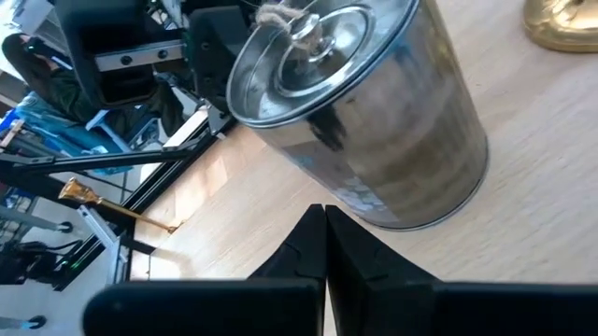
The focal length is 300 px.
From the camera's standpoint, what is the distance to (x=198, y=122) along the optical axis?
70.4 cm

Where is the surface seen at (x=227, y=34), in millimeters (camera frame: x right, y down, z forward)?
(-40, -77, 175)

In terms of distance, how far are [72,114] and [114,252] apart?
172.0 centimetres

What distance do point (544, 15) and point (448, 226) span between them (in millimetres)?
112

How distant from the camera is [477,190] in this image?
0.125 metres

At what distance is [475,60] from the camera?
0.157 m

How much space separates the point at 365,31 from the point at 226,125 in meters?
0.548

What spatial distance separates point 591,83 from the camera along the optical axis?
0.390 feet

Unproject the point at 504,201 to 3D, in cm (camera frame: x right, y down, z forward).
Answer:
(8.1, 1.4, 11.8)

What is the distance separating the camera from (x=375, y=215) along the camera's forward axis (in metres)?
0.131

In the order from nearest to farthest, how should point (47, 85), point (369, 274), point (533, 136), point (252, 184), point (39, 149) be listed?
point (369, 274) < point (533, 136) < point (252, 184) < point (47, 85) < point (39, 149)

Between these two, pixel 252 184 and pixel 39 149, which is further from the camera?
pixel 39 149

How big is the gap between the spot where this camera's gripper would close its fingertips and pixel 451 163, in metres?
0.050

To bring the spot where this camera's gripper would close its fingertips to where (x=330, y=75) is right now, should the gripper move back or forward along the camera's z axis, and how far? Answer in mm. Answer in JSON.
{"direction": "back", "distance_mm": 31}

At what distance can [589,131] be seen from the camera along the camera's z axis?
112 mm

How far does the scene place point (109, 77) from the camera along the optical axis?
17.4 cm

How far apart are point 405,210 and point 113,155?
0.619m

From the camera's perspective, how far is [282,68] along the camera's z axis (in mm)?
95

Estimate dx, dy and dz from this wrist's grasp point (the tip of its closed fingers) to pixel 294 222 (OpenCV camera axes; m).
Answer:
(-0.012, 0.015, 0.071)

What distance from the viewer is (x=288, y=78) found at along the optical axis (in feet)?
0.298

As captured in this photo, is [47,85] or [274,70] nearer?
[274,70]

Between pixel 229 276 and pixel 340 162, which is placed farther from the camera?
pixel 229 276

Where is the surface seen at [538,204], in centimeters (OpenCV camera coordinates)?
(8.9, 1.4, 11.0)

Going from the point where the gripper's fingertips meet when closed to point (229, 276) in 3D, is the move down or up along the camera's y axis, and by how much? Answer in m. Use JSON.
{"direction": "down", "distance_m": 0.052}

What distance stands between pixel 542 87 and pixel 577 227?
63 millimetres

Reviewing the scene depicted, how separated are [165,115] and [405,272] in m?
2.271

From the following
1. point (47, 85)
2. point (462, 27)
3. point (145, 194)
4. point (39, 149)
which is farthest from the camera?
point (39, 149)
